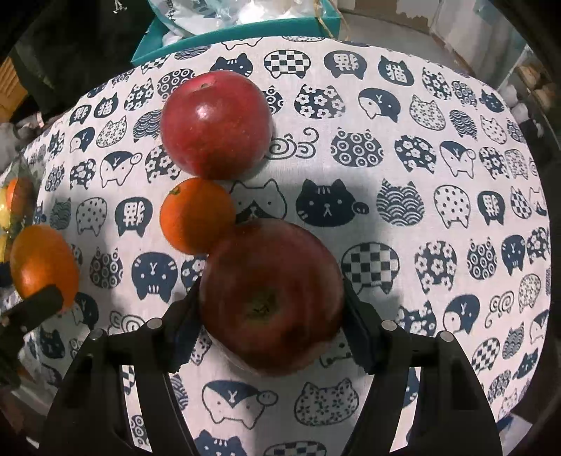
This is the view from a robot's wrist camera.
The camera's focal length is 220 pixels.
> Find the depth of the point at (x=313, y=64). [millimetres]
about 149 mm
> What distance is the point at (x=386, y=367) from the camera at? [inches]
about 2.0 in
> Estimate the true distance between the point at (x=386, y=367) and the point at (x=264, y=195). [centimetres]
about 12.0 cm
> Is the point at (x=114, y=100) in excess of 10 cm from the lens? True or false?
true
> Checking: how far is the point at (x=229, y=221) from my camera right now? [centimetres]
about 11.4 cm
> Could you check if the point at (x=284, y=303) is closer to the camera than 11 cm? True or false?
true
